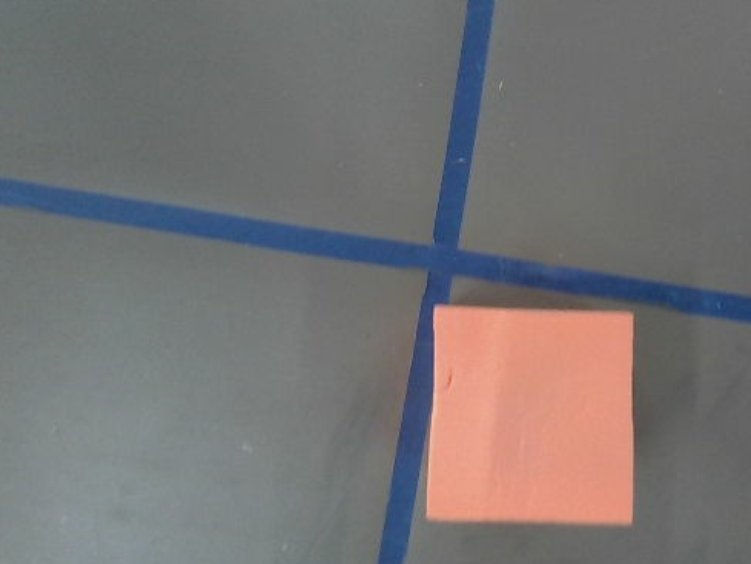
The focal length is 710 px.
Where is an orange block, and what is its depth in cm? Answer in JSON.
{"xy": [533, 421], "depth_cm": 20.6}
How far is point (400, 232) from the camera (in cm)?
26.0
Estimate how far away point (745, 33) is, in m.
0.264
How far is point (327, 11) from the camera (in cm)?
26.0
